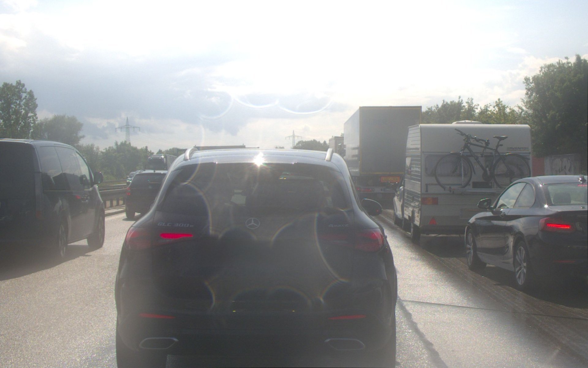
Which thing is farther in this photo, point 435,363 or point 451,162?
point 451,162

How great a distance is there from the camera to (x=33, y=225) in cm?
1556

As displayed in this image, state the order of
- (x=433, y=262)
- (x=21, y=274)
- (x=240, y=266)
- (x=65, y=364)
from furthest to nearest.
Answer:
(x=433, y=262) → (x=21, y=274) → (x=65, y=364) → (x=240, y=266)

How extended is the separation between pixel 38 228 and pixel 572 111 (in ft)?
179

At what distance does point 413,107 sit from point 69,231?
91.0 ft

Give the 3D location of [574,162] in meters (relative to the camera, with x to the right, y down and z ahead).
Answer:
(17.11, -1.07, 63.55)

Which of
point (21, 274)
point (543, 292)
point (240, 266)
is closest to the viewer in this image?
point (240, 266)

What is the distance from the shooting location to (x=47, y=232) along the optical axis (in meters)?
15.6

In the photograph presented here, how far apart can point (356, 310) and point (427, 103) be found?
1463 inches

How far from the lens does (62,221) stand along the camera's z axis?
52.7 feet

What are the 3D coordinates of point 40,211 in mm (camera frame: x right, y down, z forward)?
(-3742, 460, 15625)

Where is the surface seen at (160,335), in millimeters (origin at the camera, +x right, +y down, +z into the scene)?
(-779, 909, 6215)

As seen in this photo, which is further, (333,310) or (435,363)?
(435,363)

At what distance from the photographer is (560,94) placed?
64.7 m

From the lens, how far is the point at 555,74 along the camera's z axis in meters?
69.0

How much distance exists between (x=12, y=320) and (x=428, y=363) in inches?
181

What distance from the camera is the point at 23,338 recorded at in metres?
9.41

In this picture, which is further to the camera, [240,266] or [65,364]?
[65,364]

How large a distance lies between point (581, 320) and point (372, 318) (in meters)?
6.48

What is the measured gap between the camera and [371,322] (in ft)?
20.7

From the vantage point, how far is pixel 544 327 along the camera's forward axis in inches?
402

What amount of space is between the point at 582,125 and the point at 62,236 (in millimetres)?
53465

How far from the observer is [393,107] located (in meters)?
42.7
